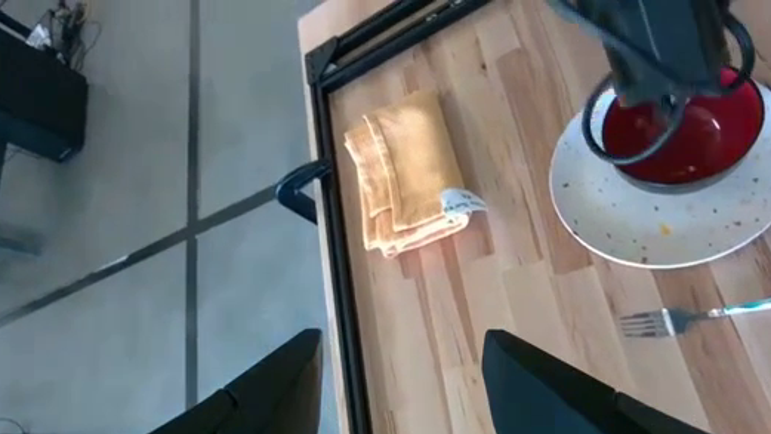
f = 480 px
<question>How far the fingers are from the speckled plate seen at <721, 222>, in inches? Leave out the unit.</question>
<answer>17</answer>
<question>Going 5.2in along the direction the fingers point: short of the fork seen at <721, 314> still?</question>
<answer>yes</answer>
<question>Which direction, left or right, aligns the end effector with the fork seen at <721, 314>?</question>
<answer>right</answer>
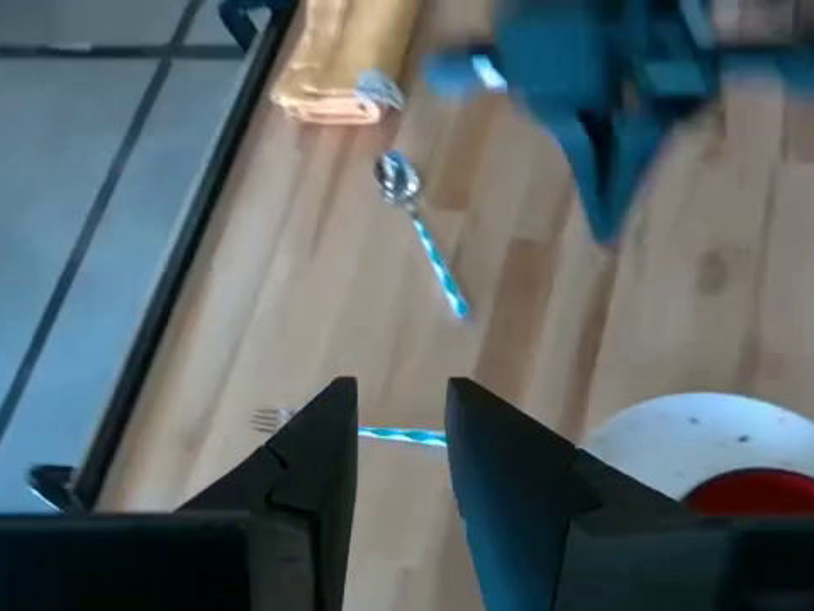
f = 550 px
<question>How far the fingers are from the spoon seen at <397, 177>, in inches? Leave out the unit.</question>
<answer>17</answer>
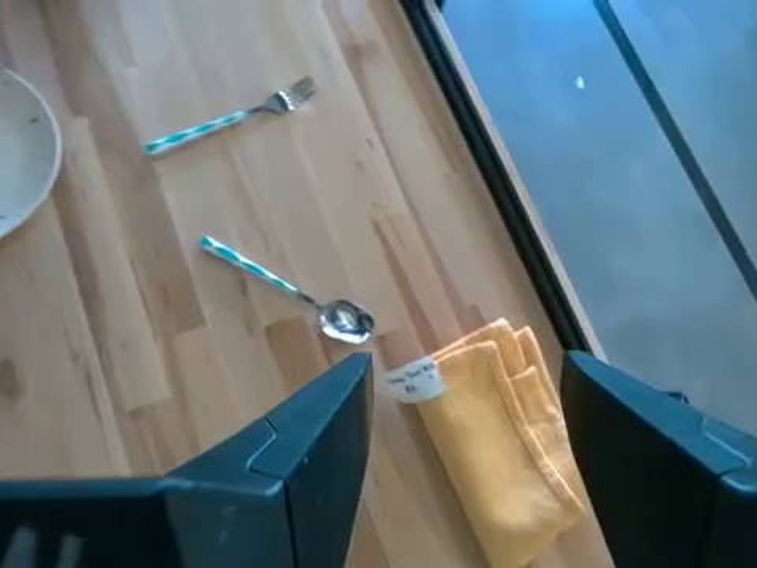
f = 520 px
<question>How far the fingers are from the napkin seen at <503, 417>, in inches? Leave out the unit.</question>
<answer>15</answer>
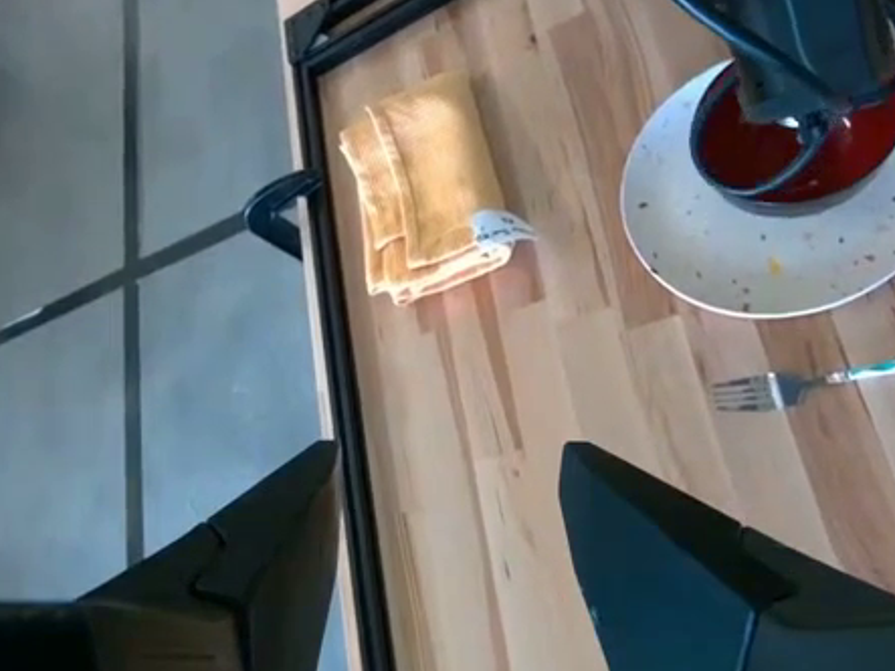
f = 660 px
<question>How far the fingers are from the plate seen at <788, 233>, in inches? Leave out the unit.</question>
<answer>17</answer>
